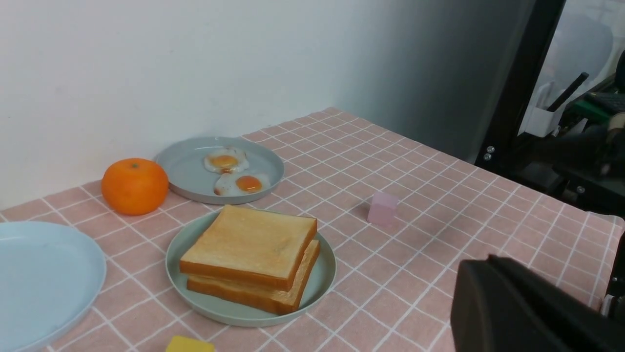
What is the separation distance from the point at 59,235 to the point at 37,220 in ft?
0.208

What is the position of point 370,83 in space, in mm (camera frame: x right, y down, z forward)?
(133, -235, 1065)

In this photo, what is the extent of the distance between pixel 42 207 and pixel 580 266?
0.727 m

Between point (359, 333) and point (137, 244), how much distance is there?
0.282 m

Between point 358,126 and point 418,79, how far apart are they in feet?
1.194

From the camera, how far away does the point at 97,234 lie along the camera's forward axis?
1.748ft

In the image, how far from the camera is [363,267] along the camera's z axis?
566mm

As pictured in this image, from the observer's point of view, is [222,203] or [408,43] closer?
[222,203]

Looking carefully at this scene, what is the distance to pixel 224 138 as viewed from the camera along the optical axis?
74.4 cm

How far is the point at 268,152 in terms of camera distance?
0.734 m

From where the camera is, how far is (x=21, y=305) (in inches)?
16.53

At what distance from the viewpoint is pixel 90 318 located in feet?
1.422

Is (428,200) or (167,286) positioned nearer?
(167,286)

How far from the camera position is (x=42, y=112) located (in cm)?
53.2

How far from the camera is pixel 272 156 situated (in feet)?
2.391

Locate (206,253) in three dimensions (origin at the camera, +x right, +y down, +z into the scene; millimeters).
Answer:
(-119, 78, 482)

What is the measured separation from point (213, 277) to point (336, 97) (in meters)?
0.608

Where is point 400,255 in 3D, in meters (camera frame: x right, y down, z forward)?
(0.114, 0.101, 0.598)

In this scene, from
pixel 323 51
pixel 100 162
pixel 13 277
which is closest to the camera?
pixel 13 277

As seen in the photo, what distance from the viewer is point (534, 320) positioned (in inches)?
3.43

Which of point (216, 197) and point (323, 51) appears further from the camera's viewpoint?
point (323, 51)

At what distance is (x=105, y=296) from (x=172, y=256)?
0.255ft

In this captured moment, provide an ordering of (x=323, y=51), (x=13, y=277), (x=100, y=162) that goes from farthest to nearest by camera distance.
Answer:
(x=323, y=51)
(x=100, y=162)
(x=13, y=277)
